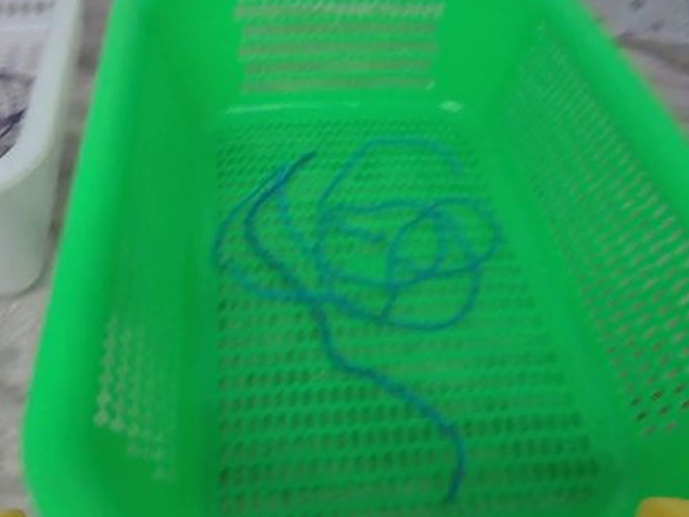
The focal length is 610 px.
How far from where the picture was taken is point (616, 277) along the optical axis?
0.29m

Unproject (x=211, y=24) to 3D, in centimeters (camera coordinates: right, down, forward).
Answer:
(-8.4, -14.7, 38.8)

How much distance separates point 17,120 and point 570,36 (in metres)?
0.35

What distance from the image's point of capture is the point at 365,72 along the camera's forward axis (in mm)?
428

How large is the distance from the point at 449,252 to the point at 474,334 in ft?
0.19

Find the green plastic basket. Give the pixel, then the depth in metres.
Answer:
(123, 241), 0.236 metres

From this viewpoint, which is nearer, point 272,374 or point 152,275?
point 152,275

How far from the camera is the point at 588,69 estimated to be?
33.0 cm

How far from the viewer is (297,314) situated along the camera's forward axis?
0.32m

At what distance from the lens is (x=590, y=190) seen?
32.0 centimetres

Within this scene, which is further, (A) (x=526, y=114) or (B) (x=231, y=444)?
(A) (x=526, y=114)

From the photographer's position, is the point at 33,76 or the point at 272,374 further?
the point at 33,76

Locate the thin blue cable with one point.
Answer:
(393, 286)

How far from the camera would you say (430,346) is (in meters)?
0.31

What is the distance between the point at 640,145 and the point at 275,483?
22.6 cm

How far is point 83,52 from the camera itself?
455 mm

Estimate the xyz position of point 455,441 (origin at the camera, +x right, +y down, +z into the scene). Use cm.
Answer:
(5.1, 8.4, 27.3)

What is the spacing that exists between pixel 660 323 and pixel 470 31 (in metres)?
0.24

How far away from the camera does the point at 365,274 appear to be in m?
0.34
